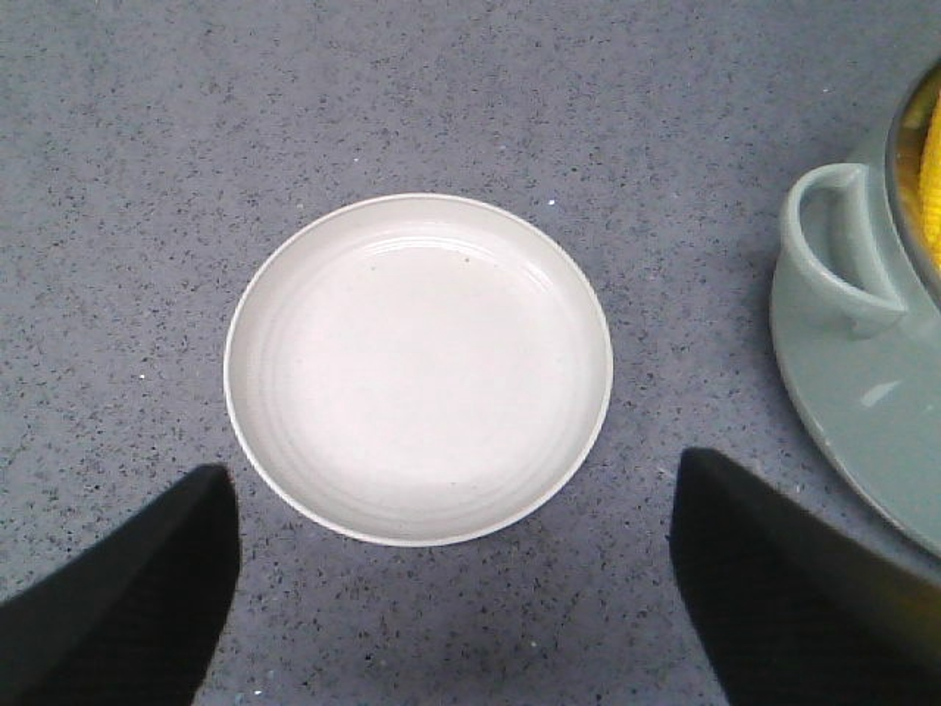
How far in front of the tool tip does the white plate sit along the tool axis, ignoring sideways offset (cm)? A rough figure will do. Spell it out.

Twenty-six centimetres

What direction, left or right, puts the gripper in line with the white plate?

Left

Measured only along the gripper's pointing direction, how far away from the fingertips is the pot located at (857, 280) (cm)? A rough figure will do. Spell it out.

Eighteen centimetres

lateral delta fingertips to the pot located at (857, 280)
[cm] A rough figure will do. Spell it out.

Sixteen centimetres to the right

